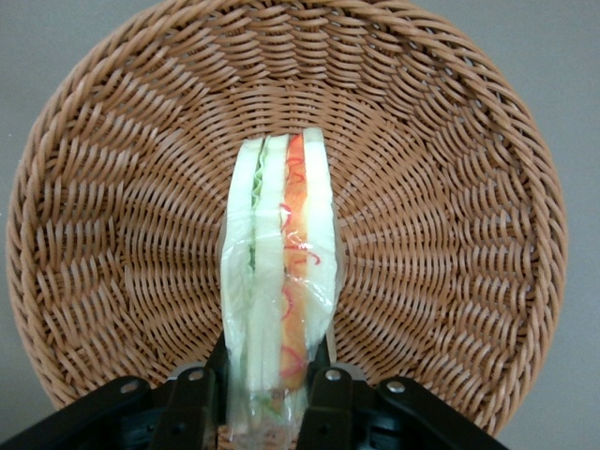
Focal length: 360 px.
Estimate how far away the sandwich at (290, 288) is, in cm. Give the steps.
Real size: about 4.6 cm
Opposite edges: (220, 288), (338, 288)
Size in pixels = 338 - 220 = 118 px
Depth = focal length * real size / size in pixels = 360 * 4.6 / 118 = 14.0 cm
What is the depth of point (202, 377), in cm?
11.5
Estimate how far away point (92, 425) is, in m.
0.093
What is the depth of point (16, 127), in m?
0.235
